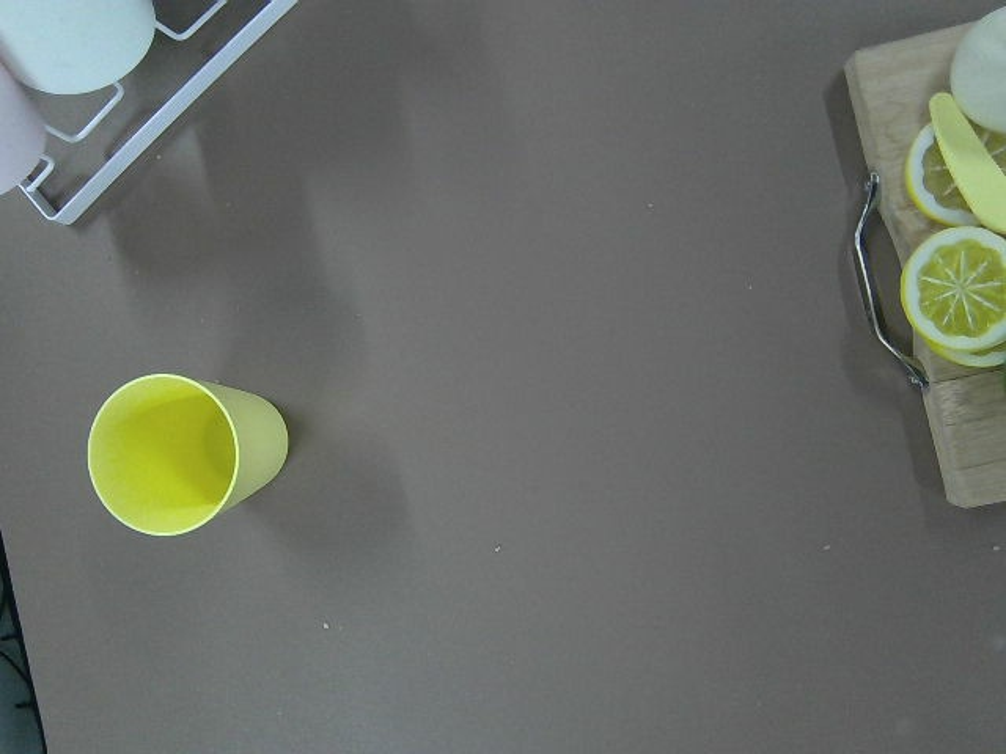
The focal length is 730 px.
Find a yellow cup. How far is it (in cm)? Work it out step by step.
Position in the image: (164, 457)
Edges: (88, 438), (272, 479)
Apparent span = sqrt((272 - 88)^2 + (479 - 438)^2) = 189 px
True span ≈ 8.7 cm
Depth = focal length * true span / apparent span = 730 * 8.7 / 189 = 33.6 cm
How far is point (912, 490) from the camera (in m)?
0.367
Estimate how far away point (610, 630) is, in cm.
38.2
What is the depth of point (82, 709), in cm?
41.4
